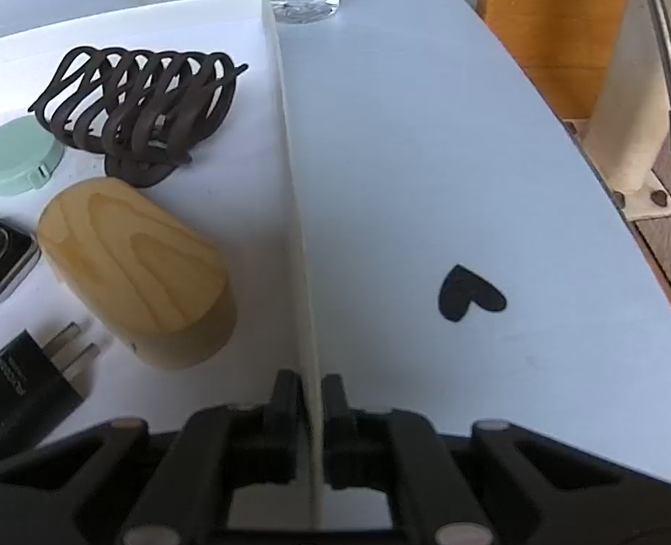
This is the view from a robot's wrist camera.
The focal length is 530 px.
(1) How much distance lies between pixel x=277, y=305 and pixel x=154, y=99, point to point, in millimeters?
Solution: 101 millimeters
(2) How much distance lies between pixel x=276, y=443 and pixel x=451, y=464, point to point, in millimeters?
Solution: 32 millimeters
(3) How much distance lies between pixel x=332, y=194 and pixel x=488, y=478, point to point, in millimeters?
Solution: 170 millimeters
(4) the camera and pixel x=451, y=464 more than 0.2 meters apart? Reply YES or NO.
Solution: NO
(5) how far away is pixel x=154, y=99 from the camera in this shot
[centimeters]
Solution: 20.6 centimeters
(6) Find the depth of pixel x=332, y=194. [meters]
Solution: 0.232 meters
